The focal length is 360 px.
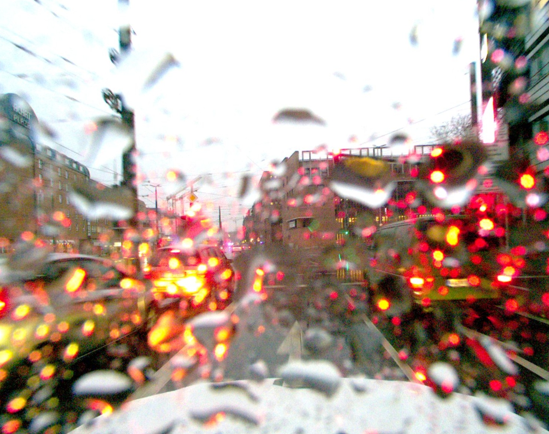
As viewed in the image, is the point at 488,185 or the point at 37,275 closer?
the point at 37,275

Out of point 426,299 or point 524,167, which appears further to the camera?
point 524,167

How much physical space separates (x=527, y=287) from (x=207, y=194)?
18.0 m

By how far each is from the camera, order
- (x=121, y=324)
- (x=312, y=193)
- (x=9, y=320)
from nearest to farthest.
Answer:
1. (x=9, y=320)
2. (x=121, y=324)
3. (x=312, y=193)

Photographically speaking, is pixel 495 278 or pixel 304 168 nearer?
pixel 495 278

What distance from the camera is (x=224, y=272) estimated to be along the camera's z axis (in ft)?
28.4

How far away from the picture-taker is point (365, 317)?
6.92m

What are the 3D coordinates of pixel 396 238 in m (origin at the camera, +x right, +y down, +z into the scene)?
(2.15, 0.38, 6.19)

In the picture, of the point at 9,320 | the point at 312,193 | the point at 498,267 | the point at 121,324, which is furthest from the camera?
the point at 312,193

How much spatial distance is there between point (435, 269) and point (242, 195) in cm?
1463

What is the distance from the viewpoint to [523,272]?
62.3ft

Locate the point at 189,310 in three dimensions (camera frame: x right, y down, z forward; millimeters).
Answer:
(-1906, 2124, 8349)

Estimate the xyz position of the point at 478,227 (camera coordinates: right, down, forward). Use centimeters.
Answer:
(344, 17, 587)

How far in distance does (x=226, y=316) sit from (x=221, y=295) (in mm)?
1195

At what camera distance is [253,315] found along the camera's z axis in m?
7.68

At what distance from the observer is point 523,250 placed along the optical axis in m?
19.2

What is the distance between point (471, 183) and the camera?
20273 mm

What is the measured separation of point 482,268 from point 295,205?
7070 centimetres

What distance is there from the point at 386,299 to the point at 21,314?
5047 mm

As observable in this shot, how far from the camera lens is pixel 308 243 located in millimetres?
74897

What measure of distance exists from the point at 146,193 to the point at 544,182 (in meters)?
20.9

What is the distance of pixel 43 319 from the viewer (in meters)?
3.61

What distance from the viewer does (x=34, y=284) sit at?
11.6 ft
